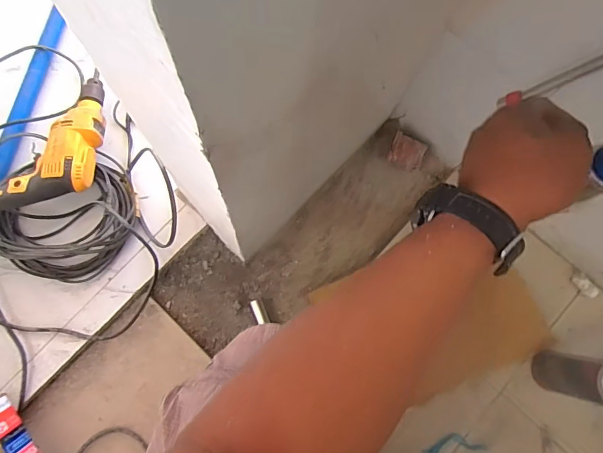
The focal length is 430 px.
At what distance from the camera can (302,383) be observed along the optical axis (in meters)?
0.266

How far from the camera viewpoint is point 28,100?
0.749 m

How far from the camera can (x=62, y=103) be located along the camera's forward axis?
83.5 cm

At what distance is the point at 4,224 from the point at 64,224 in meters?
0.097

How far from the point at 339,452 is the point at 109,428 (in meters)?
0.605

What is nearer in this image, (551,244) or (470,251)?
(470,251)

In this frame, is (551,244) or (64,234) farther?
(551,244)

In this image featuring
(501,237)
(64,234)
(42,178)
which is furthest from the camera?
(64,234)

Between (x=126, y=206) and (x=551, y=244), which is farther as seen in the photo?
(x=551, y=244)

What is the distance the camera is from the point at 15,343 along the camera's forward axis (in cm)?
69.0

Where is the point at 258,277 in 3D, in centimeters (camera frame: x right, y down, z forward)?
(-8.5, 9.5, 81.5)

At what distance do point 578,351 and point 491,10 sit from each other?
0.608 metres

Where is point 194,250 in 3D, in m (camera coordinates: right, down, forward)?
(-0.204, 0.044, 0.798)

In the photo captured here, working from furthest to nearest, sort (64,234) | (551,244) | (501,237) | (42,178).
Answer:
(551,244) → (64,234) → (42,178) → (501,237)

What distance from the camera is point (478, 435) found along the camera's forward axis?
0.777 m

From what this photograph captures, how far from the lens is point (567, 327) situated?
32.65 inches

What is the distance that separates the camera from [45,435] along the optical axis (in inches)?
27.09

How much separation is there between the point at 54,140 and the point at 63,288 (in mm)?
255

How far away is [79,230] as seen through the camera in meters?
0.735

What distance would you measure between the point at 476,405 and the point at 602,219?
0.361 meters

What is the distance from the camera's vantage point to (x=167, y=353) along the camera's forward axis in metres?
0.761

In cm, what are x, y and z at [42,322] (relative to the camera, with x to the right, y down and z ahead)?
(-45.0, 16.5, 71.8)

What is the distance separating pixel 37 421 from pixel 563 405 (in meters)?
0.882
